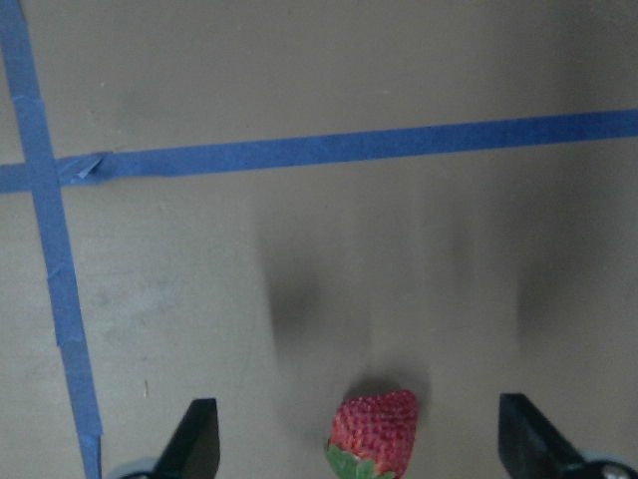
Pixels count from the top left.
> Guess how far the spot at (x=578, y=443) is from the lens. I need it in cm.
19.2
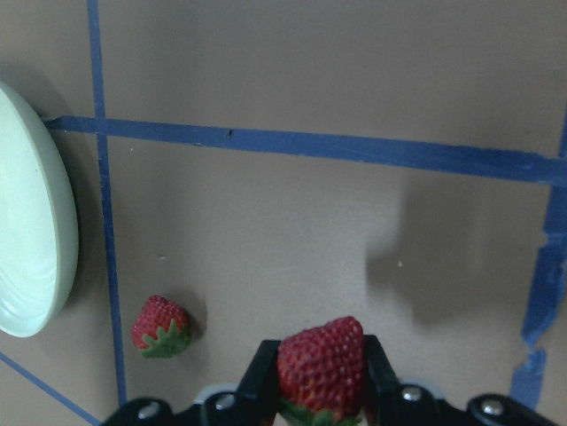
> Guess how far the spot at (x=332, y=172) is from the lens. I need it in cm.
17.4
